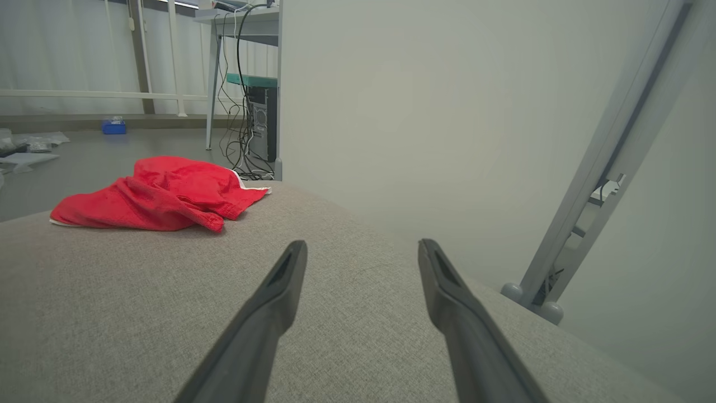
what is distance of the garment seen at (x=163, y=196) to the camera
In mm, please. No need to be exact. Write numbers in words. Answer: Two hundred ninety-four millimetres.
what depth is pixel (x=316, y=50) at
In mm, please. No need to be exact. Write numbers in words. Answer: Eight hundred six millimetres.
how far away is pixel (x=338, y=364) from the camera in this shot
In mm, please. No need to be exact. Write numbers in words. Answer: One hundred ninety-six millimetres.
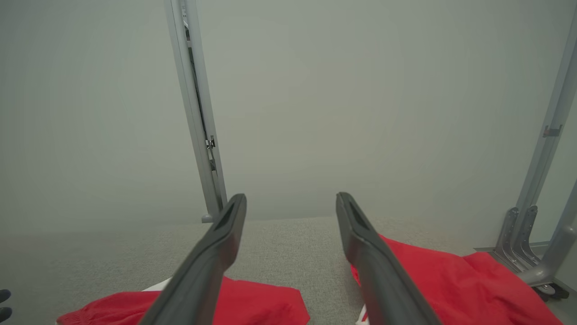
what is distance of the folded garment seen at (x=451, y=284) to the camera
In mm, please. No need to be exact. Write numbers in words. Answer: Two hundred thirty-six millimetres.
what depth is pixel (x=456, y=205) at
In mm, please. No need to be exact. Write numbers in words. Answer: Seven hundred thirteen millimetres.
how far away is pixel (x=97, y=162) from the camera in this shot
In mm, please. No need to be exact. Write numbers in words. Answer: Six hundred seventy-three millimetres.
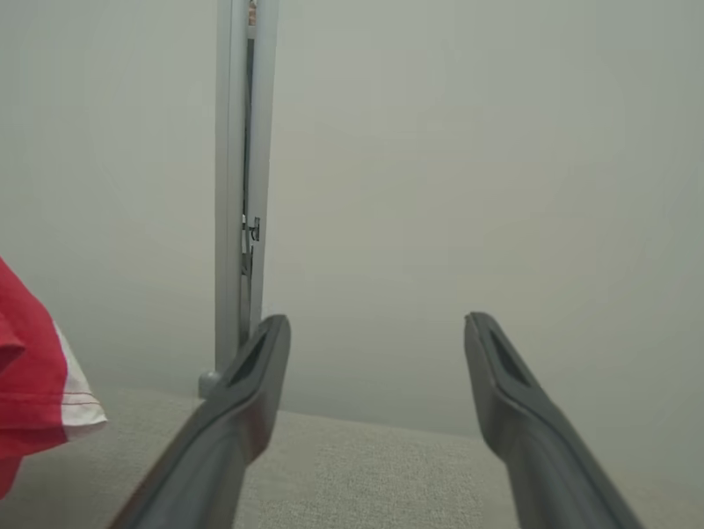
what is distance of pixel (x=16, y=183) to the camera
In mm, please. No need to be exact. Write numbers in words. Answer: Six hundred sixty-two millimetres.
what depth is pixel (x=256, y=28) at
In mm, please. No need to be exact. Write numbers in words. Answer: Five hundred eighty-seven millimetres.
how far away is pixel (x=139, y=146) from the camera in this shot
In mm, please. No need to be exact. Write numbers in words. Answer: Six hundred thirty millimetres.
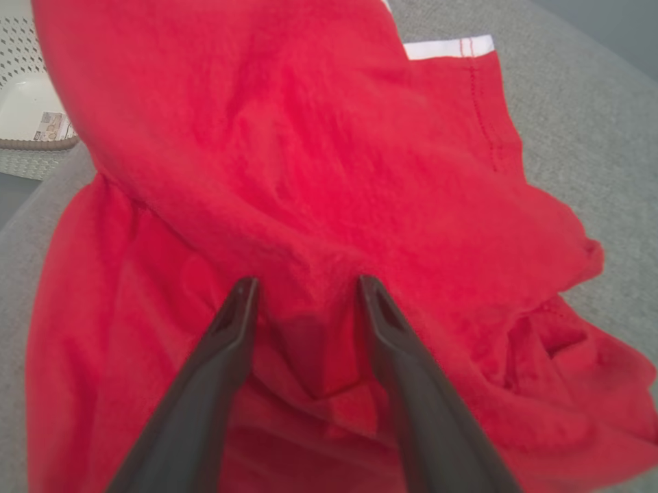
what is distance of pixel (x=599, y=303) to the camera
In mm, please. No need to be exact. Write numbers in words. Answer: One hundred fifty-four millimetres.
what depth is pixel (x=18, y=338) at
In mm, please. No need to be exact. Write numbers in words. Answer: One hundred fourteen millimetres.
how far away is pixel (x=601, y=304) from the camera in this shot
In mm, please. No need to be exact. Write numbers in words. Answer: One hundred fifty-four millimetres.
